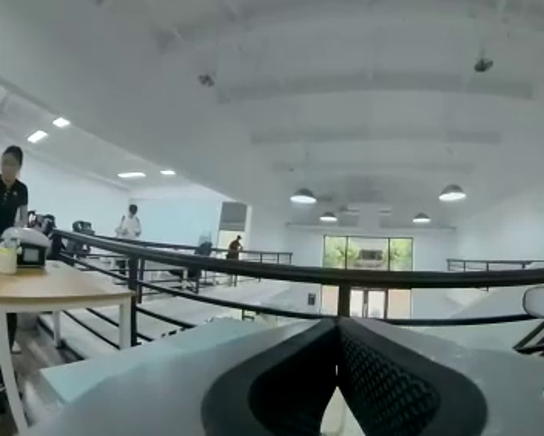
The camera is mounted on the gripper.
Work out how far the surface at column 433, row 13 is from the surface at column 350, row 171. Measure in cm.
429 centimetres

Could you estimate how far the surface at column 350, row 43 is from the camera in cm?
244 centimetres

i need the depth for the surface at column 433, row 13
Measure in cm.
157 centimetres

